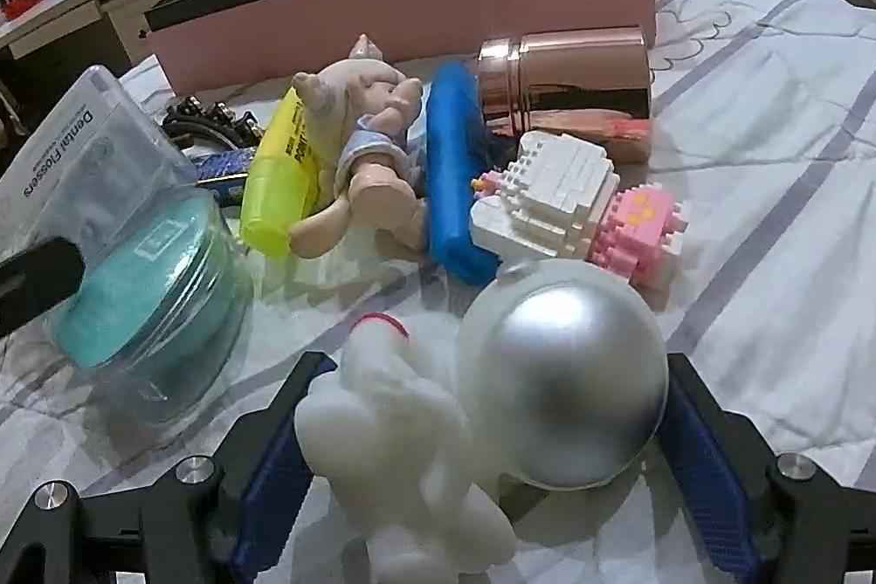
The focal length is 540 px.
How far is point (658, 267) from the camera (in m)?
0.129
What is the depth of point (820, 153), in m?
0.160
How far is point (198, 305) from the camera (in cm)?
12.4
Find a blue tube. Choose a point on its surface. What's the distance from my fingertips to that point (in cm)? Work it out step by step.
Where the fingertips would meet: pixel (495, 374), depth ≈ 12.9 cm
Blue tube: pixel (454, 169), depth ≈ 15.4 cm
Forward = object depth - fingertip depth = 15.4 - 12.9 = 2.5 cm
Right of the fingertips ≈ -1.2 cm
Down from the fingertips ≈ -5.3 cm
Total distance = sqrt(forward^2 + right^2 + down^2) = sqrt(2.5^2 + (-1.2)^2 + (-5.3)^2) = 6.0 cm
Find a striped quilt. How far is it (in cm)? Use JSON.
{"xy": [851, 187], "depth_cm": 14.6}
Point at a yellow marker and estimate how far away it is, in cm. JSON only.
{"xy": [284, 178], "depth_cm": 16.4}
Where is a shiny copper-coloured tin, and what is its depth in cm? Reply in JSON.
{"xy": [572, 82], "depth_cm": 15.5}
